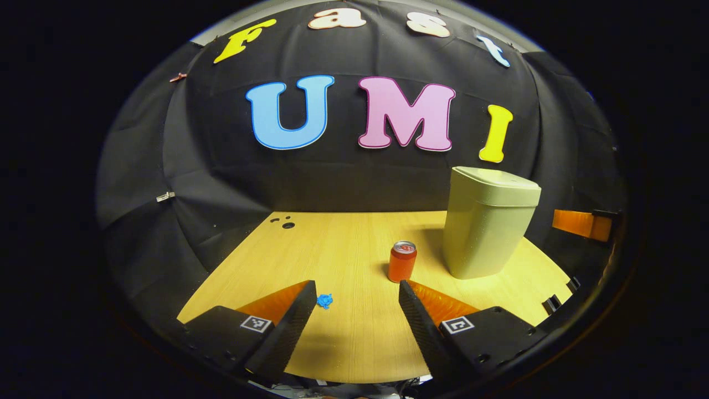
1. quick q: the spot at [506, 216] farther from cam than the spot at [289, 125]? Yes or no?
no
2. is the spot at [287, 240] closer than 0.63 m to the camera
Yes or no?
yes
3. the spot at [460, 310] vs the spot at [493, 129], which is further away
the spot at [493, 129]
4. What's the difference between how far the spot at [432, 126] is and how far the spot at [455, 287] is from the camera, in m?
approx. 0.156 m
